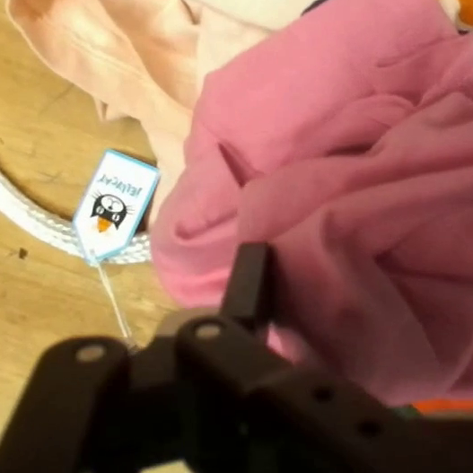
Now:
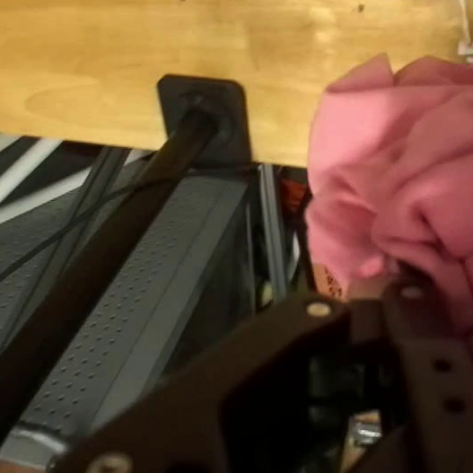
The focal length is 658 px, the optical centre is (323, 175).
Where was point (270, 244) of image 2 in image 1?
hidden
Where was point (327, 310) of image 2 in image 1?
on the gripper
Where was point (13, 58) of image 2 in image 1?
out of view
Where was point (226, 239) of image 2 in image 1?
out of view
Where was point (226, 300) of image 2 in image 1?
out of view
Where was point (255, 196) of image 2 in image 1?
hidden
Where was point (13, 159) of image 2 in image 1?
out of view
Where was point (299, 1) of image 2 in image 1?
out of view
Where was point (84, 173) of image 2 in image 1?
out of view
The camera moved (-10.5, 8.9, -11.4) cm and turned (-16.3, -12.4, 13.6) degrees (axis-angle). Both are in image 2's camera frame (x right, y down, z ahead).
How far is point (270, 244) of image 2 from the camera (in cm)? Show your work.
In image 1: hidden, so can't triangulate
Depth ≈ 177.0 cm
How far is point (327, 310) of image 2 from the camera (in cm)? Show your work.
In image 1: it moves with the camera, so can't triangulate
Depth ≈ 11.9 cm
